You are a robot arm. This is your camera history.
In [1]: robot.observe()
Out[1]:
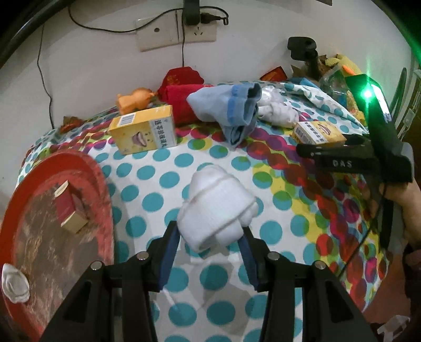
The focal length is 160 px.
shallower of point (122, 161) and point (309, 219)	point (309, 219)
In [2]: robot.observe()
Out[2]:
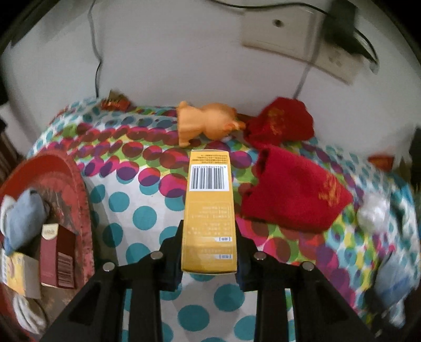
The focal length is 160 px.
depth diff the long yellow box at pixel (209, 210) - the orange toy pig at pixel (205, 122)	-0.08 meters
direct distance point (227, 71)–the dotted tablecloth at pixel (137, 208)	0.21 meters
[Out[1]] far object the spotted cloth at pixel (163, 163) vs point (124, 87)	point (124, 87)
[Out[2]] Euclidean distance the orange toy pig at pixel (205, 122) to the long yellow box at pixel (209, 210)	0.12 meters
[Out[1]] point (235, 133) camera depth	0.20 meters
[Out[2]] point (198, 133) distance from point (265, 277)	0.16 meters
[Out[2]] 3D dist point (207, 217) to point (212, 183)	0.02 meters
